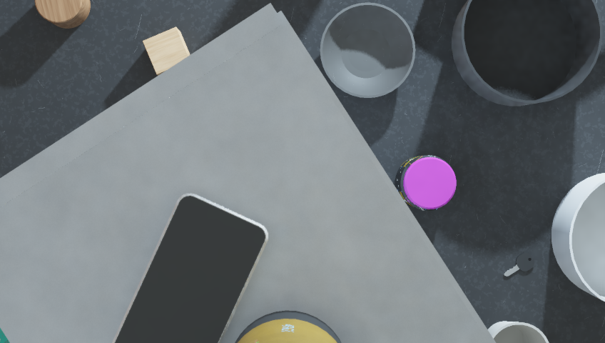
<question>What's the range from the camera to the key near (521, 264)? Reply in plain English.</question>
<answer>About 4.2 feet from the camera.</answer>
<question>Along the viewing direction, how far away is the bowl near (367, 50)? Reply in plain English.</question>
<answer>Approximately 4.2 feet.</answer>
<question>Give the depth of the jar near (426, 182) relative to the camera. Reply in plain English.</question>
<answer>I'd say 3.9 feet.</answer>
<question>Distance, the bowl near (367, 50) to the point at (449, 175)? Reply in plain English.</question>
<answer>Estimated: 0.7 feet.</answer>
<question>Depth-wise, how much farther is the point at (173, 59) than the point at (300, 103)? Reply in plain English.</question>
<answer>Roughly 1.7 feet farther from the camera.</answer>
